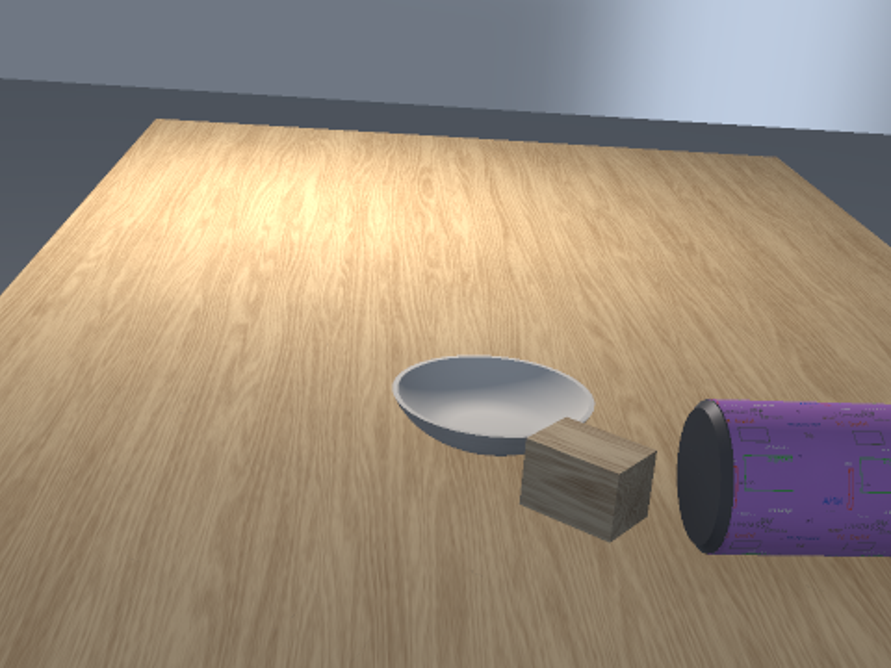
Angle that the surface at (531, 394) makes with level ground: 41 deg
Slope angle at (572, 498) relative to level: 90 deg
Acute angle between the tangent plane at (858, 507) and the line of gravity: 7 deg
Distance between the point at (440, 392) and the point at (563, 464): 14.1 cm
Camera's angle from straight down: 69 deg
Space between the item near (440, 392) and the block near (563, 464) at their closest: 0.6 cm
